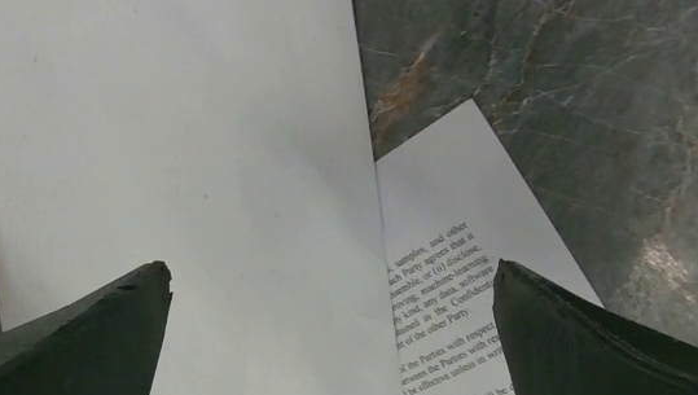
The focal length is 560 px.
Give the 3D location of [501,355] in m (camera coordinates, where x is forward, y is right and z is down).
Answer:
(0.194, 0.053, 0.055)

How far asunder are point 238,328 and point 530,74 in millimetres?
147

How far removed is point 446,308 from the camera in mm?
199

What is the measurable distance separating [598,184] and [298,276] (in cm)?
11.2

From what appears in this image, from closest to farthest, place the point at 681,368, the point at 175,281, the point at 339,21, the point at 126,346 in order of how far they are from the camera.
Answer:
the point at 681,368
the point at 126,346
the point at 339,21
the point at 175,281

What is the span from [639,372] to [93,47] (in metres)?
0.242

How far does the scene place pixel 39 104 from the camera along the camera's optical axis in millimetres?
257

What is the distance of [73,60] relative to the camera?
0.814 ft

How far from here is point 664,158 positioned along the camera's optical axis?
6.82 inches

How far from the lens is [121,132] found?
242 millimetres

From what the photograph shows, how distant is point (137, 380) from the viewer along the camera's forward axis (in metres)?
0.123

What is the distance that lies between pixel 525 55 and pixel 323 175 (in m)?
0.082

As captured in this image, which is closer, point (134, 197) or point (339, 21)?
point (339, 21)

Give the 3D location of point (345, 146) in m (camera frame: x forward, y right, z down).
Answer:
(0.208, -0.002, -0.019)

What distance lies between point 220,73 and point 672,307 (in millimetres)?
180

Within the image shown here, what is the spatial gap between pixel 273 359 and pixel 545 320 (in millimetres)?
138

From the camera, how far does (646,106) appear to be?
174 millimetres

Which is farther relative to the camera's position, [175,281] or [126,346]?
[175,281]

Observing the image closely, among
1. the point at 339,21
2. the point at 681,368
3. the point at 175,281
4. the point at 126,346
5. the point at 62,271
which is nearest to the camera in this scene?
the point at 681,368

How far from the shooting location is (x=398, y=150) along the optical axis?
0.659 feet

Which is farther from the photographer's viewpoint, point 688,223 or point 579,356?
point 688,223

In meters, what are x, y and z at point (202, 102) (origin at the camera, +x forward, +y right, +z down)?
(0.227, -0.060, -0.038)

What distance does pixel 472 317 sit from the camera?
0.196m
